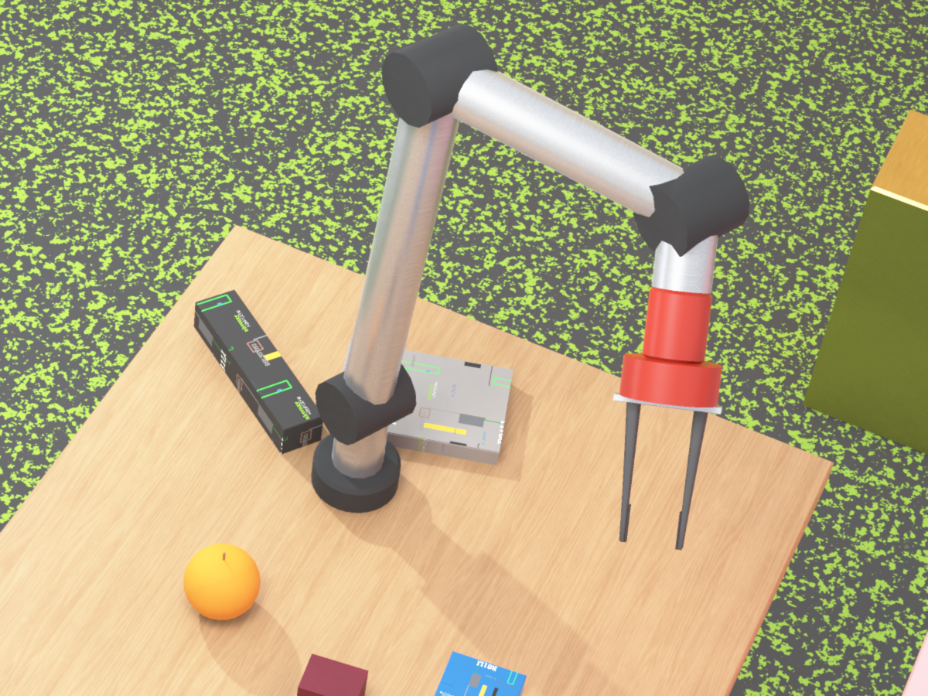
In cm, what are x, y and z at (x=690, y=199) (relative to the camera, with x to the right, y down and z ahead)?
(18.8, -12.3, 216.9)

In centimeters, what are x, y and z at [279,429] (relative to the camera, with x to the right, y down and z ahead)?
(-18.4, 8.2, 261.0)

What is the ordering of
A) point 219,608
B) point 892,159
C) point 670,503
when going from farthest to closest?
point 892,159, point 670,503, point 219,608

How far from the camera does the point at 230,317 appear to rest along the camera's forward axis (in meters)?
2.699

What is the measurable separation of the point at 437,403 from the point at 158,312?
43.57 inches

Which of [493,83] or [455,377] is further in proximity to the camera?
[455,377]

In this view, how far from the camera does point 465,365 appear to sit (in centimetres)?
271.8

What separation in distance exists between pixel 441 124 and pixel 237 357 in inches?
21.25

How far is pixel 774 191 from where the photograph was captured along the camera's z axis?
4035 mm

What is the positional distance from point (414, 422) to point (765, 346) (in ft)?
4.092

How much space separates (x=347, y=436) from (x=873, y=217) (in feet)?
3.843

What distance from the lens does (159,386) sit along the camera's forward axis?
267.3cm

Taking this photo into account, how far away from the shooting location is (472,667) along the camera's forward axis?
7.458 ft

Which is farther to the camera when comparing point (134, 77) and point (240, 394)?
point (134, 77)

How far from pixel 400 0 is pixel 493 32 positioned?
0.163 metres

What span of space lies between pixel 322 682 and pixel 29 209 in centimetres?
159.0

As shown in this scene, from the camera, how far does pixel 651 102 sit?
13.606 ft

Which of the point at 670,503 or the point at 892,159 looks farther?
the point at 892,159

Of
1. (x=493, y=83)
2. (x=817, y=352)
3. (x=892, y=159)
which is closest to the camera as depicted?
(x=493, y=83)

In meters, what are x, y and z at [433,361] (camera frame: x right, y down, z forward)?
(-0.032, 0.014, 2.716)

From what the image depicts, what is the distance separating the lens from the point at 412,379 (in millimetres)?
2695

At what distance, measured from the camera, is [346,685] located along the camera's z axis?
7.857 feet

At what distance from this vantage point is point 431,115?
2167 millimetres
